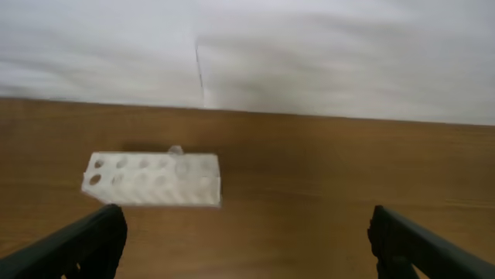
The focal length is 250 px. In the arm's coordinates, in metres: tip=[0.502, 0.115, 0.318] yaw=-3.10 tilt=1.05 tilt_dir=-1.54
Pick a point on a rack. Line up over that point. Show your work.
Rack: pixel (151, 180)
Where the gripper would land: (240, 277)
Offset right in the picture ≈ -0.129 m
Offset up in the picture ≈ 0.112 m
Picture right, in the arm's axes = (cos(yaw), sin(yaw)) = (cos(-3.10), sin(-3.10)) = (-0.999, -0.042)
Picture up, in the arm's axes = (-sin(yaw), cos(yaw)) = (0.042, -0.999)
Move = offset right × picture right + offset up × picture up = -0.129 × (-0.999, -0.042) + 0.112 × (0.042, -0.999) = (0.134, -0.106) m
New position = tip + move = (0.502, 0.115) + (0.134, -0.106) = (0.636, 0.009) m
Distance to move = √(0.134² + (-0.106)²) = 0.171 m
Lined up before moving (within 0.02 m)? 0.171 ≥ 0.02, so no
